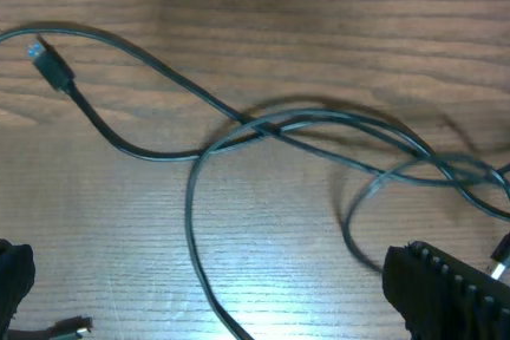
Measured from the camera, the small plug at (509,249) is 26.7 cm away.
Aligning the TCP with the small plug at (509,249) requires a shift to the right.
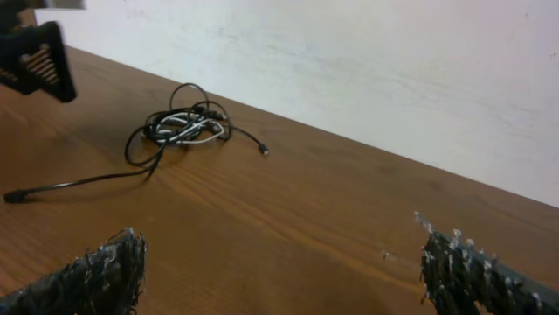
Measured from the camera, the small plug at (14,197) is 31.0 cm away.
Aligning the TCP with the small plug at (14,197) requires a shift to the left.
